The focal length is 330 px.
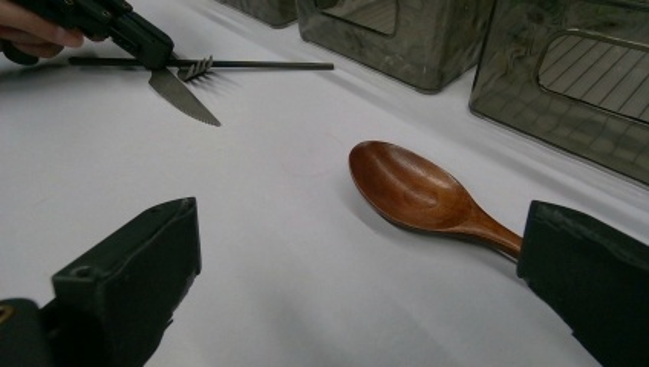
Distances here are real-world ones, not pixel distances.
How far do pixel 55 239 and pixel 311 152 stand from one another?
14.7cm

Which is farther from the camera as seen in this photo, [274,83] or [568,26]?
[274,83]

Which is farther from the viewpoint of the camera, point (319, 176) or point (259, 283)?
point (319, 176)

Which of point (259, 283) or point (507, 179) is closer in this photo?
point (259, 283)

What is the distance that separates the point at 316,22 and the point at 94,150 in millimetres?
194

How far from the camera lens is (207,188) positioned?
191mm

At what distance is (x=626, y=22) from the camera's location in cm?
13.6

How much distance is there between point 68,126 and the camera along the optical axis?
0.25 m

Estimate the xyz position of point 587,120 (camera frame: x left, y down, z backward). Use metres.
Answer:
(-0.133, -0.032, -0.167)

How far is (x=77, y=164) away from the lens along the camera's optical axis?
0.22 meters

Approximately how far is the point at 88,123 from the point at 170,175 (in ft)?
0.35

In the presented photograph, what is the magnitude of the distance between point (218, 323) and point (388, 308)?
70 mm

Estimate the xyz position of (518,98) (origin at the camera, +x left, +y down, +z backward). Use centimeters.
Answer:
(-10.8, -4.7, -18.5)

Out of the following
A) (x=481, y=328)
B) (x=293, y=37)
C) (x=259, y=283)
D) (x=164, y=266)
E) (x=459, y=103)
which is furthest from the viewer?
(x=293, y=37)

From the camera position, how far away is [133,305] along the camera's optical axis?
0.204ft

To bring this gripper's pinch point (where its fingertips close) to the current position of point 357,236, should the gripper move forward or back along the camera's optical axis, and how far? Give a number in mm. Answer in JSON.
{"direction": "forward", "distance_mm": 46}

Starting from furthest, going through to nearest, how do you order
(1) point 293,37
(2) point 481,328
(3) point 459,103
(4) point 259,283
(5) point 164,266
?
1. (1) point 293,37
2. (3) point 459,103
3. (4) point 259,283
4. (2) point 481,328
5. (5) point 164,266

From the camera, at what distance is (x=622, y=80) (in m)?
0.22

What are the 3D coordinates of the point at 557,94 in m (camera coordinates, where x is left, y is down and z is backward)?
(-0.120, -0.046, -0.169)

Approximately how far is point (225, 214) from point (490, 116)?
16.6 centimetres

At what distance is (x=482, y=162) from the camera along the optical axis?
18.1 cm

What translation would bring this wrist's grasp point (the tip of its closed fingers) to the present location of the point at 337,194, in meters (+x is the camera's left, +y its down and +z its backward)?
(0.002, 0.000, -0.064)

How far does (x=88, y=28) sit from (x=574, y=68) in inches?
14.36

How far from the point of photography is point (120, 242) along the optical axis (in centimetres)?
6.5

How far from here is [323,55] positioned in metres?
0.28

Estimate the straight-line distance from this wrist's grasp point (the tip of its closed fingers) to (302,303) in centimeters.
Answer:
5.4

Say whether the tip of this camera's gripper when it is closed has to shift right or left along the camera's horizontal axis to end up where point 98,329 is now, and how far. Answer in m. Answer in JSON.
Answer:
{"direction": "left", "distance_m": 0.047}
